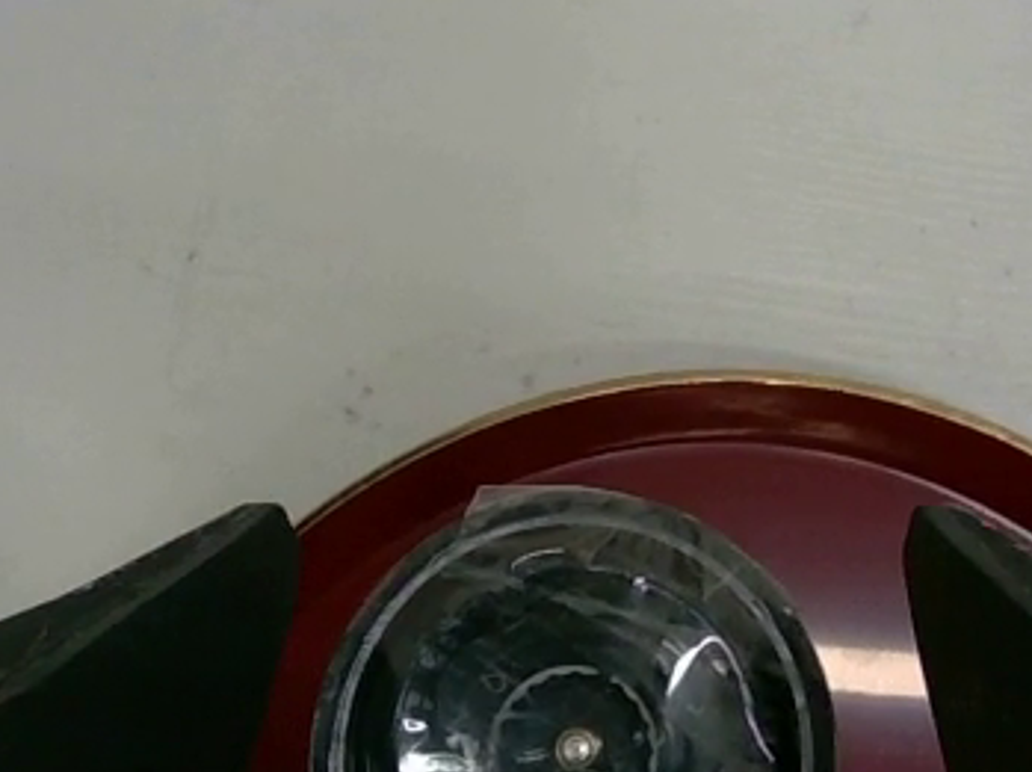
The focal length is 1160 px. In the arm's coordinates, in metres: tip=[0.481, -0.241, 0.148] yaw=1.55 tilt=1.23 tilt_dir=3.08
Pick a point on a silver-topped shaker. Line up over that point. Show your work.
Silver-topped shaker: pixel (569, 758)
Going straight down, the gripper lands at: (595, 532)
Offset right in the picture ≈ -0.003 m
Offset up in the picture ≈ -0.029 m
Picture right, in the arm's axes = (cos(yaw), sin(yaw)) = (cos(1.55), sin(1.55)) = (0.021, 1.000)
Picture up, in the arm's axes = (-sin(yaw), cos(yaw)) = (-1.000, 0.021)
Move = offset right * picture right + offset up * picture up = -0.003 * (0.021, 1.000) + (-0.029) * (-1.000, 0.021) = (0.029, -0.004) m
Goal = tip + move = (0.481, -0.241) + (0.029, -0.004) = (0.510, -0.245) m
Distance to move = sqrt(0.029^2 + (-0.004)^2) = 0.029 m
Already lined up (within 0.02 m)? 0.029 >= 0.02, so no
